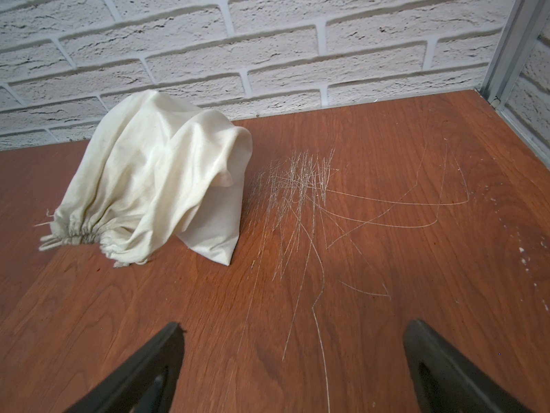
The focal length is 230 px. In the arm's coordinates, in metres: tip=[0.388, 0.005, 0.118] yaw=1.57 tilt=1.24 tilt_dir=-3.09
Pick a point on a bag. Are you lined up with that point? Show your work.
Bag: pixel (157, 182)
Spot straight below the gripper: (322, 384)
Gap right in the picture ≈ -0.112 m
Gap up in the picture ≈ 0.108 m
Picture right, in the arm's axes = (cos(yaw), sin(yaw)) = (cos(1.57), sin(1.57)) = (0.001, 1.000)
Picture up, in the arm's axes = (-sin(yaw), cos(yaw)) = (-1.000, 0.001)
Move = gap right · picture right + gap up · picture up = -0.112 · (0.001, 1.000) + 0.108 · (-1.000, 0.001) = (-0.108, -0.112) m
Target = tip + move = (0.388, 0.005) + (-0.108, -0.112) = (0.280, -0.107) m
Distance to move = √((-0.108)² + (-0.112)²) = 0.156 m
Lined up (within 0.02 m)? 0.156 ≥ 0.02, so no
